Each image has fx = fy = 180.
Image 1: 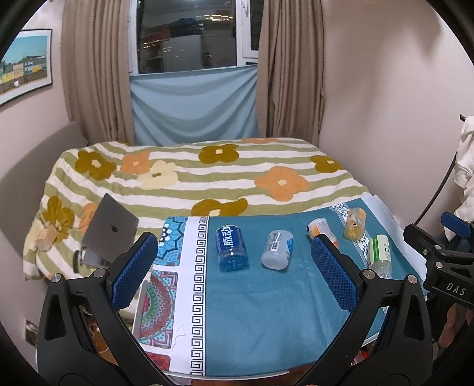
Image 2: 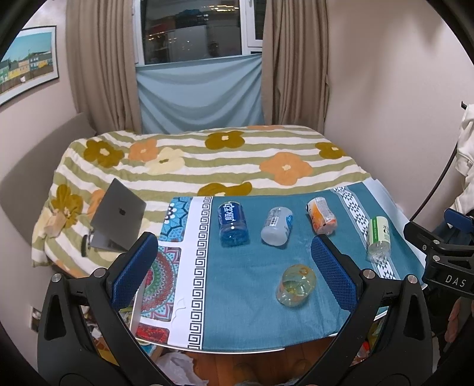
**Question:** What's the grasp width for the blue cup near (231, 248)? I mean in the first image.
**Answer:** 0.058 m or so.

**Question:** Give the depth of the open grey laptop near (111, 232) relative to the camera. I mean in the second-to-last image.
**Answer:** Approximately 0.556 m.

